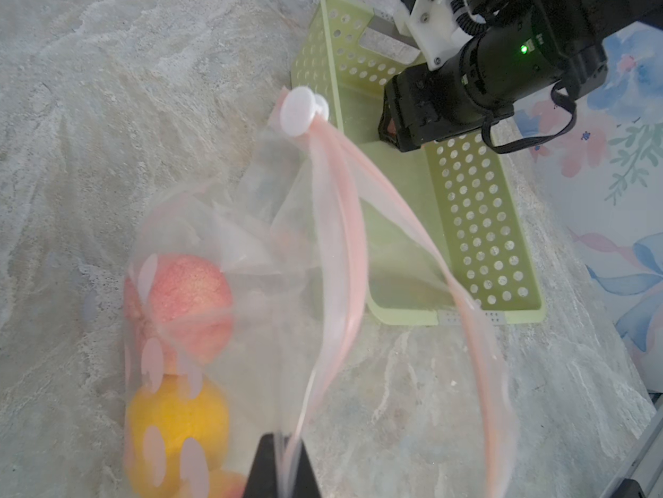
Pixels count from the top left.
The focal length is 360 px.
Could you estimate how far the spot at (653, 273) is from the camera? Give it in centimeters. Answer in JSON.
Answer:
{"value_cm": 61.4}
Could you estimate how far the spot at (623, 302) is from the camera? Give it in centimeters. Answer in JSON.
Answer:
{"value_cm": 64.7}
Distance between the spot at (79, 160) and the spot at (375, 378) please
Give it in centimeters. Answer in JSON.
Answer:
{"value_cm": 29.9}
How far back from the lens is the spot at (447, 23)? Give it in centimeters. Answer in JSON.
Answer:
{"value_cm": 32.2}
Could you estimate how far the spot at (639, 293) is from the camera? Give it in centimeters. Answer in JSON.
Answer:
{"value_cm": 63.0}
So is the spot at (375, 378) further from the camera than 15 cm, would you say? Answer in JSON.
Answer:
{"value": true}
